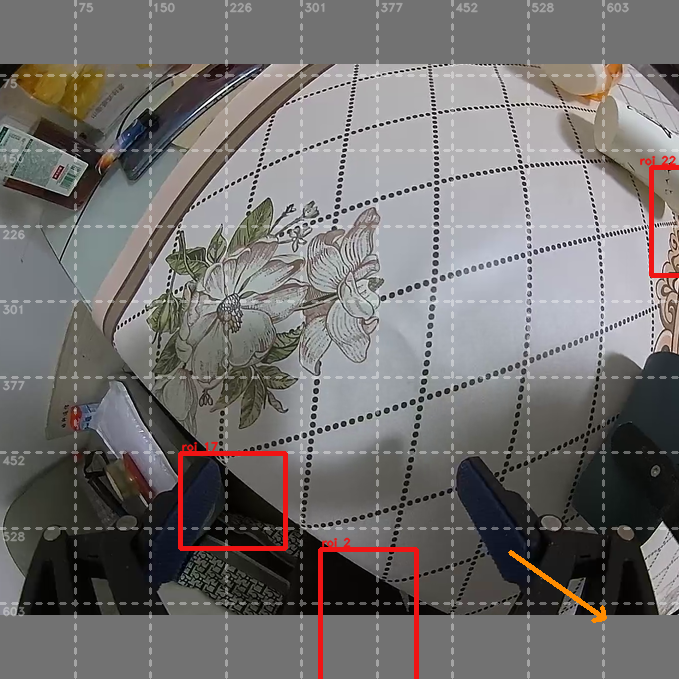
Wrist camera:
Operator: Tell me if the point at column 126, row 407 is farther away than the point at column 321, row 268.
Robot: Yes.
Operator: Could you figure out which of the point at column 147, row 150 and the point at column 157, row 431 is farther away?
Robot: point at column 157, row 431
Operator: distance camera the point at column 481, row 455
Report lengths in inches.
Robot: 5.7
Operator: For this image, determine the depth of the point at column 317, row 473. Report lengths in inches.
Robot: 6.3
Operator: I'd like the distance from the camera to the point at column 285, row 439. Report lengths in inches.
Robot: 6.5
